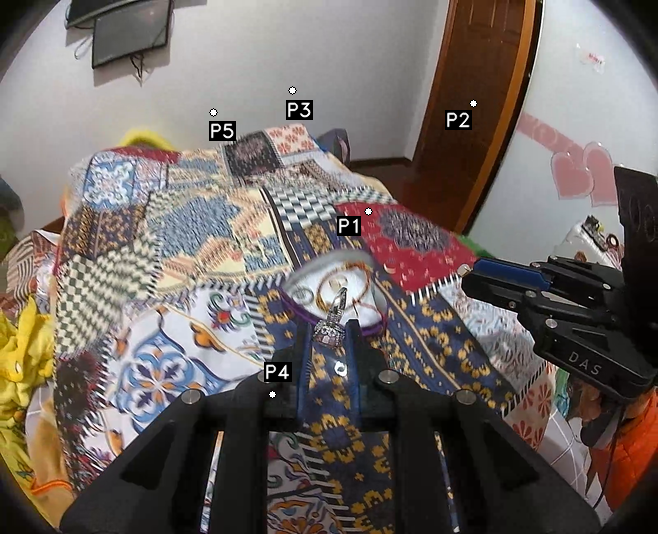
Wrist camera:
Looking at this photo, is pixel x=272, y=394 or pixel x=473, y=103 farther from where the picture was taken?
Pixel x=473, y=103.
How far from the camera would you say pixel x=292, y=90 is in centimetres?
119.1 centimeters.
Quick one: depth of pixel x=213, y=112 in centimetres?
104.4 centimeters.
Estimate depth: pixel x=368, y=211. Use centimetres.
37.3 centimeters.
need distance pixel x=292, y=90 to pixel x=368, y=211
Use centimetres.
126.1 centimeters.
